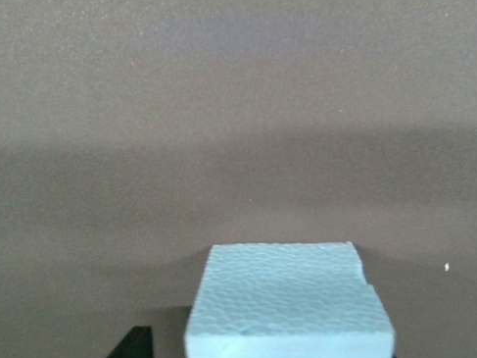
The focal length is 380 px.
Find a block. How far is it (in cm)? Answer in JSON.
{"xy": [289, 334], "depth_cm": 10.0}
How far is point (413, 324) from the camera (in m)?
0.169
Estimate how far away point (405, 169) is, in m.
0.145
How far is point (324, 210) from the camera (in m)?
0.149
